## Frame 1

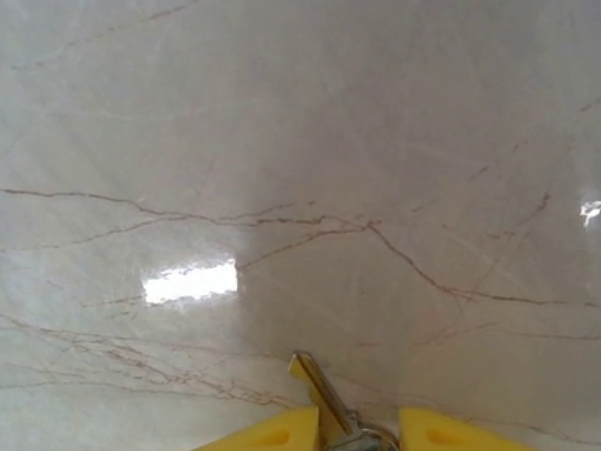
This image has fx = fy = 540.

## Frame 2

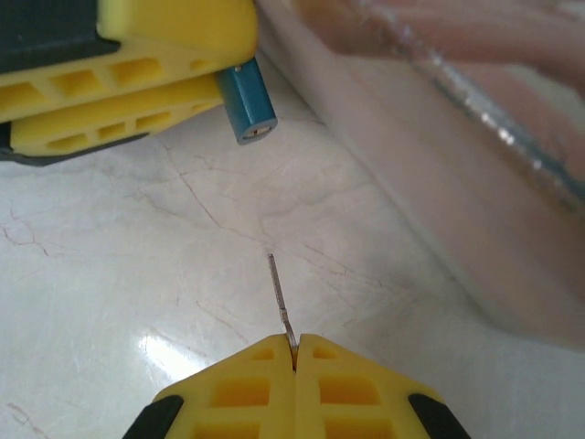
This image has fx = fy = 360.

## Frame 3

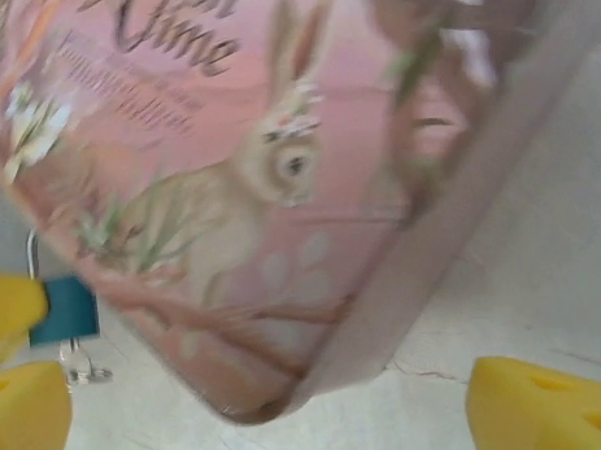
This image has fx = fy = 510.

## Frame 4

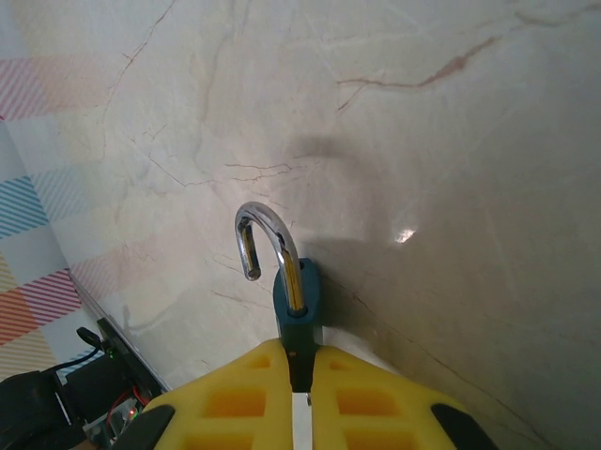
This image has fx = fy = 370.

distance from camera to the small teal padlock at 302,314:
9 cm.
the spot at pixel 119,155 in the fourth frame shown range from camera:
19 cm.
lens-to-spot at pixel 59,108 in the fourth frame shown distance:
25 cm.
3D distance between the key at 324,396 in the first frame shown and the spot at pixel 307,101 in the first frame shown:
5 cm.
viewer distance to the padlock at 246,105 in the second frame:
9 cm.
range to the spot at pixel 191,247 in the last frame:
16 cm.
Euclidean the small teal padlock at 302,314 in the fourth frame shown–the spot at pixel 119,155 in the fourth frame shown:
16 cm.
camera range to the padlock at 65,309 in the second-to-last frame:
19 cm.
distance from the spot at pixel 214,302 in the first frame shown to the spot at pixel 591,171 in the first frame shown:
6 cm.
